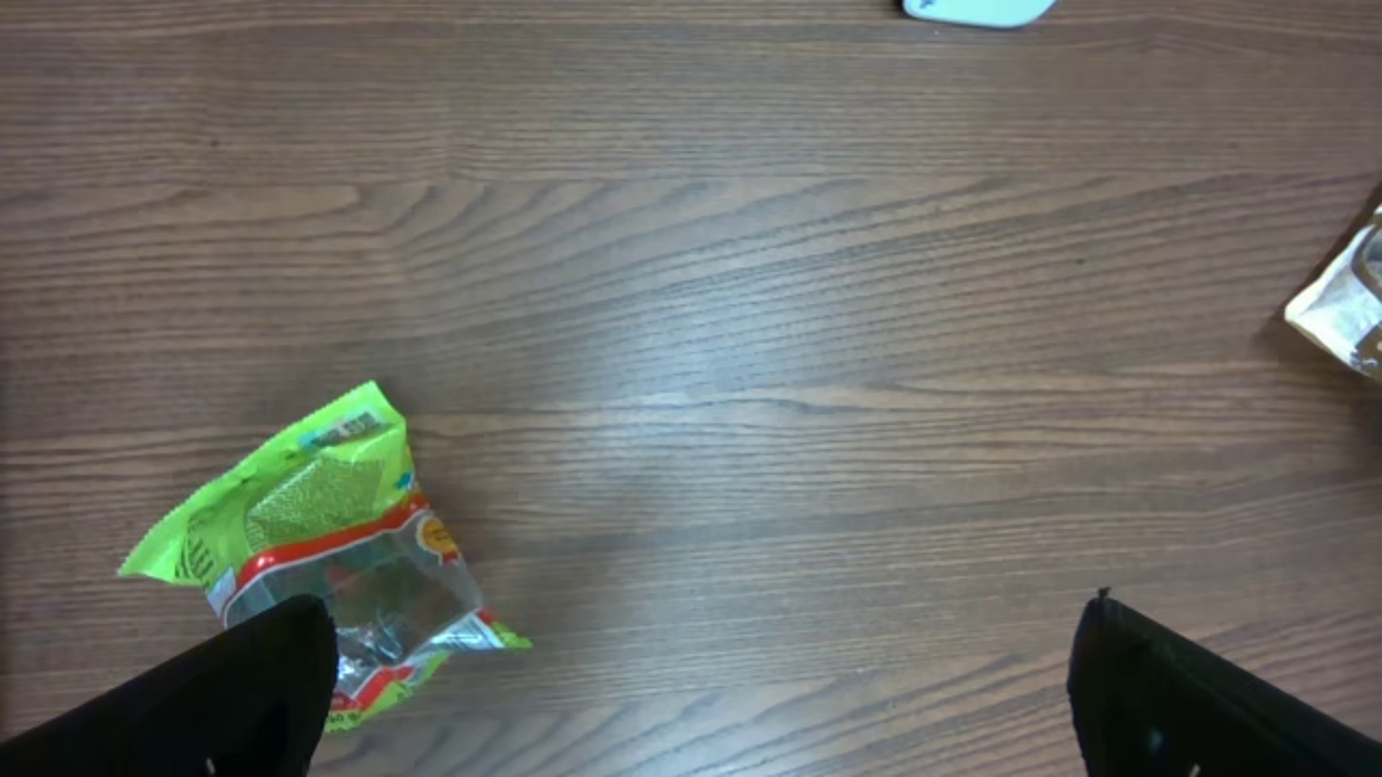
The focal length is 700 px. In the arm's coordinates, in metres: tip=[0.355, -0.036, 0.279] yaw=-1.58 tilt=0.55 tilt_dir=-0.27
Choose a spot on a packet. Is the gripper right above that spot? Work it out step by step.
Packet: pixel (314, 525)
Going straight down, the gripper lands at: (608, 487)
Gap right in the picture ≈ -0.132 m
Gap up in the picture ≈ -0.013 m
Picture right, in the arm's axes = (cos(yaw), sin(yaw)) = (cos(-1.58), sin(-1.58)) = (-0.009, -1.000)
Picture up, in the arm's axes = (-sin(yaw), cos(yaw)) = (1.000, -0.009)
Move = gap right × picture right + gap up × picture up = -0.132 × (-0.009, -1.000) + (-0.013) × (1.000, -0.009) = (-0.012, 0.132) m
Target = tip + move = (0.355, -0.036) + (-0.012, 0.132) = (0.343, 0.096) m
Length of the move = √((-0.012)² + 0.132²) = 0.133 m
Lined up (within 0.02 m)? 0.133 ≥ 0.02, so no
